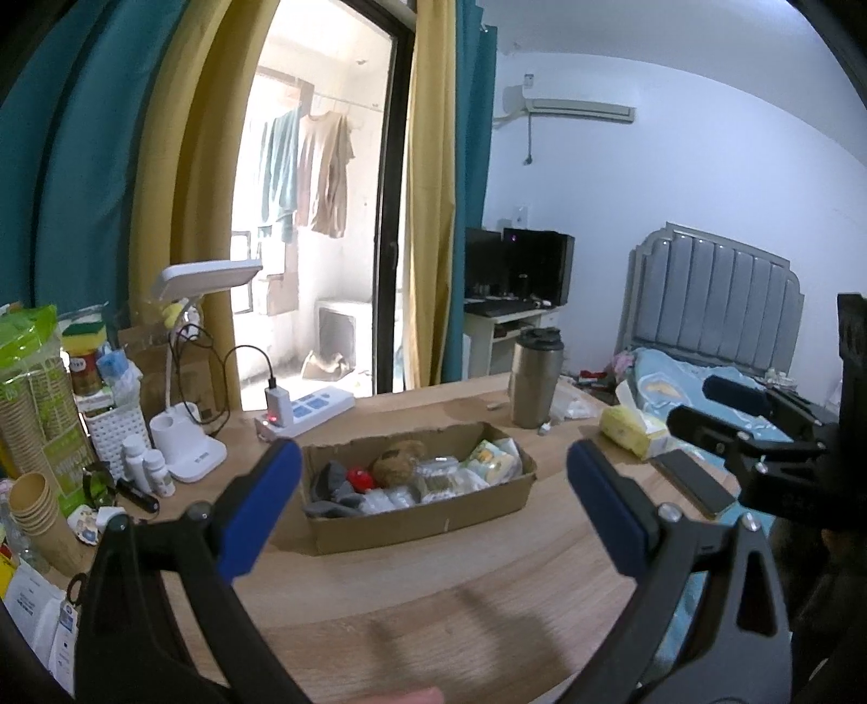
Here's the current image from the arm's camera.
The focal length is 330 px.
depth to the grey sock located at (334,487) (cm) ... 35
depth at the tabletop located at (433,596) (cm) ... 26
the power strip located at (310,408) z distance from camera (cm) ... 55
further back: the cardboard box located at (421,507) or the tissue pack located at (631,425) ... tissue pack
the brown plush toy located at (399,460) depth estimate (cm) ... 37
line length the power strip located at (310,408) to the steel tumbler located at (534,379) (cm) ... 39
